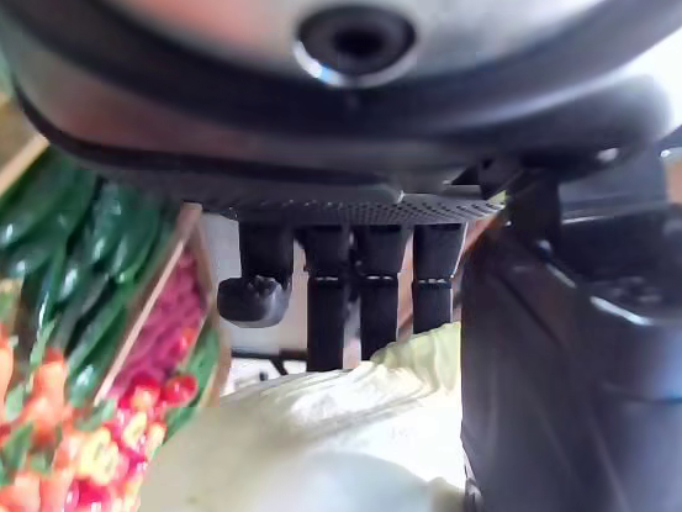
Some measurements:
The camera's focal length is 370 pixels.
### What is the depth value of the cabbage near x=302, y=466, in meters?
0.074 meters

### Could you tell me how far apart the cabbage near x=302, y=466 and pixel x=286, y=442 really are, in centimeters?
0.7 centimeters

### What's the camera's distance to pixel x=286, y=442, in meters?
0.079 meters

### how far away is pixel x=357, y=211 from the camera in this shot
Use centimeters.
8.4 centimeters

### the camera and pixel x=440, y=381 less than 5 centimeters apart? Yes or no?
No

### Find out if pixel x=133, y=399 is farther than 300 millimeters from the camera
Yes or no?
Yes

